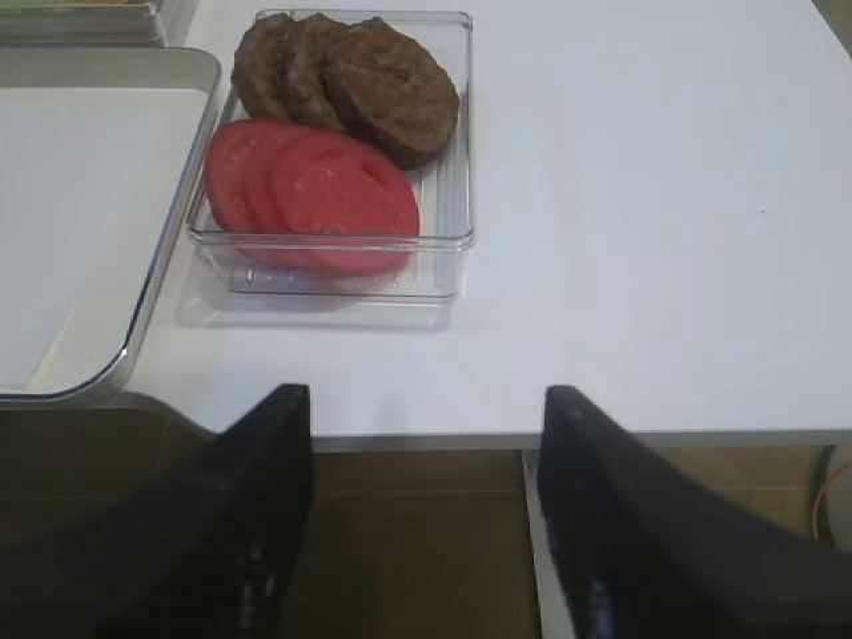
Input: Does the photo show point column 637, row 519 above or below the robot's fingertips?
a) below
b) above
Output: a)
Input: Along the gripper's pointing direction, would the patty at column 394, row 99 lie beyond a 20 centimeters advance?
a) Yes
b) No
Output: a)
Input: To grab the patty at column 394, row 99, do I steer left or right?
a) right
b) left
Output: b)
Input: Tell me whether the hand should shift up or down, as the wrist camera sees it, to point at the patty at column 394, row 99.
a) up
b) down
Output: a)
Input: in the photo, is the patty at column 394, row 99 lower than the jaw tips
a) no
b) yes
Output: a)
